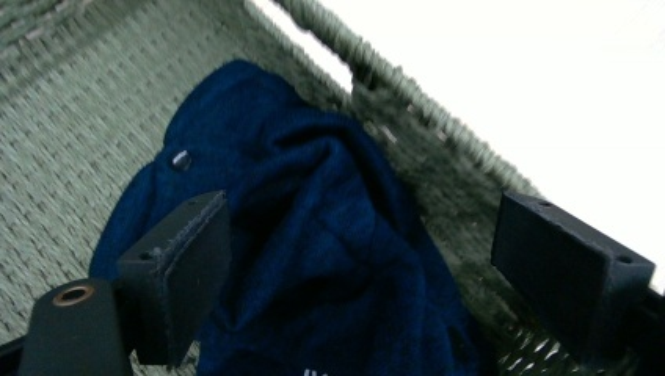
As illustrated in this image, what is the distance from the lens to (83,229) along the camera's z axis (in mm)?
219

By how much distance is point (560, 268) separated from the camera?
0.243 ft

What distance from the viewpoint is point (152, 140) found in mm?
233

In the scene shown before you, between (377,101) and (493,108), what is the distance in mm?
139

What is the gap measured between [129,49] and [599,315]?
0.30m

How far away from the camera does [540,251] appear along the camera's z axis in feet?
0.26

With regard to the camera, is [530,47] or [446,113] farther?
[530,47]

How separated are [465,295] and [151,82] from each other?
0.26 m

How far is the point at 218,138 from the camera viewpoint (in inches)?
7.42

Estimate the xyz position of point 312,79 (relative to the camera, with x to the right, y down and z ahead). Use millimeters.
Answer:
(-10, -57, 179)

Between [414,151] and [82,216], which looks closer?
[414,151]

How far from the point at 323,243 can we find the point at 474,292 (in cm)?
10.2

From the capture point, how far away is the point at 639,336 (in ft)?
0.21

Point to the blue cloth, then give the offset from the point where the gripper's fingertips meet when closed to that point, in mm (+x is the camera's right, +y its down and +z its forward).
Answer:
[314,235], offset (-18, 15, 50)

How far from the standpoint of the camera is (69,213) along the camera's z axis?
0.22 m

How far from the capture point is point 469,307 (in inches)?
7.93

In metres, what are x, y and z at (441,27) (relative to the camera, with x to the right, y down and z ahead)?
(0.083, -0.122, 0.257)

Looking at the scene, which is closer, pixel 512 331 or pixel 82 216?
pixel 512 331
